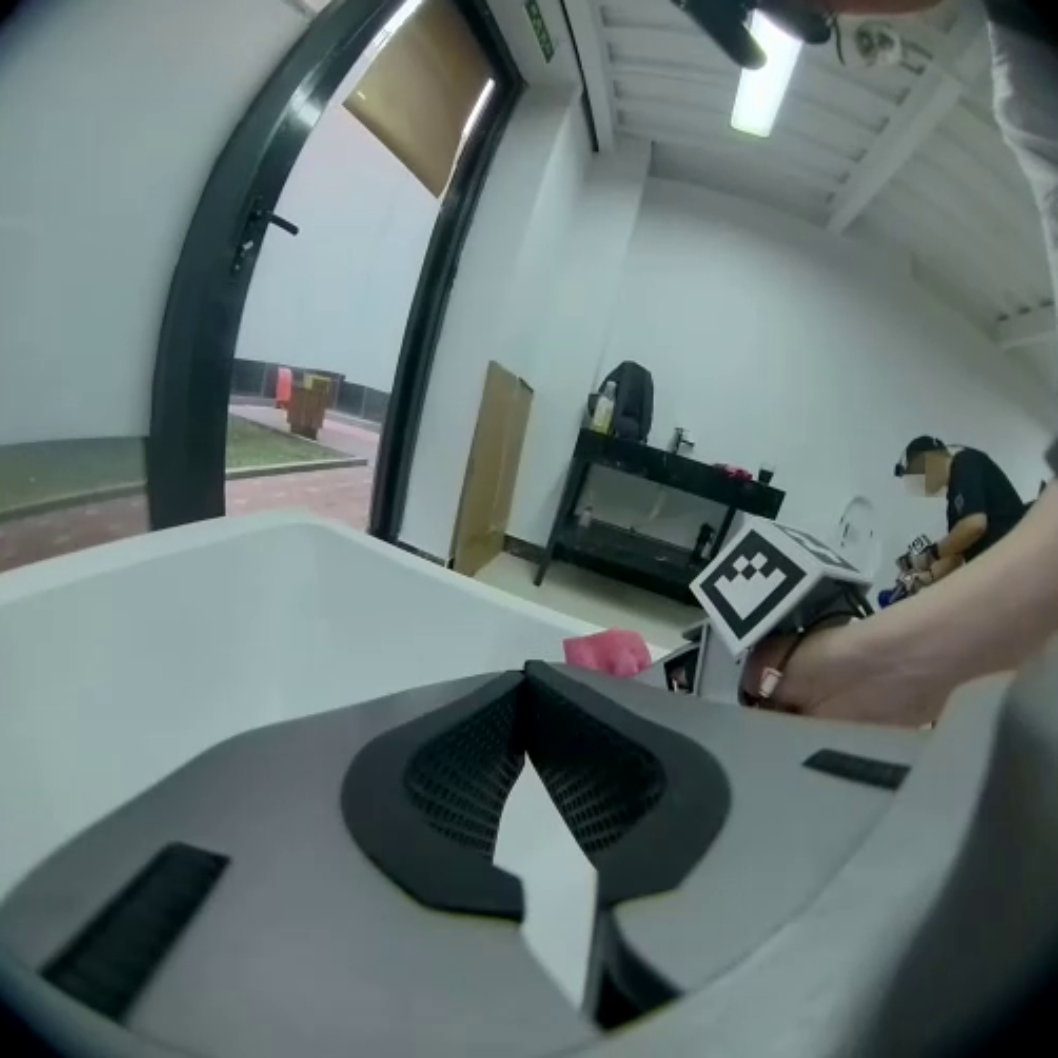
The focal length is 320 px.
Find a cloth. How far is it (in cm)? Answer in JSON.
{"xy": [608, 654], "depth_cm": 25.7}
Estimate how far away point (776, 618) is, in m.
0.145
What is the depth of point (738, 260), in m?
1.339
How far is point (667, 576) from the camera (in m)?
1.360
